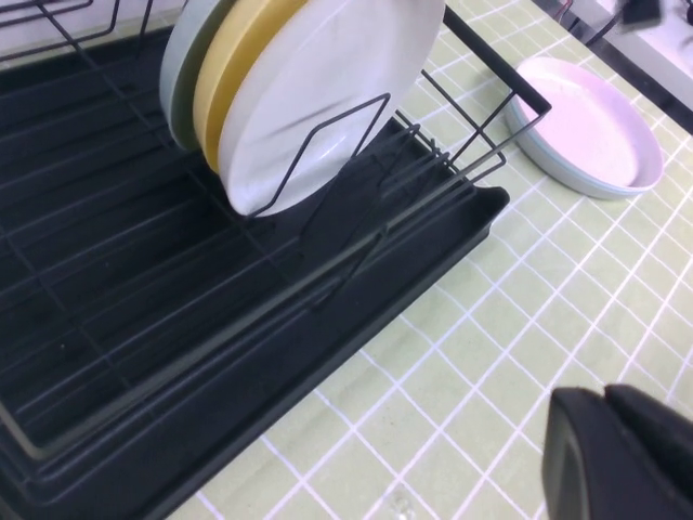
1. Relative to the camera, is the spot at x=308, y=384 nearer than the spot at x=443, y=351?
Options: Yes | No
Yes
2. distance from camera to the spot at x=61, y=380?
Options: 73 cm | 33 cm
33 cm
3. The spot at x=109, y=372 and the spot at x=126, y=489: distance?
Options: 6 cm | 4 cm
6 cm
4. camera to the spot at x=393, y=262 distance pls
Options: 74 cm | 47 cm
47 cm
5. How far is the spot at x=61, y=380 to the spot at x=393, y=262?
Options: 23 cm | 33 cm | 16 cm | 47 cm
23 cm
6. What's the depth of the spot at x=322, y=312 in this frame?
Options: 71 cm | 42 cm
42 cm
7. If I'm looking through this camera, how far away is the spot at x=109, y=372?
Options: 20 cm | 34 cm
34 cm
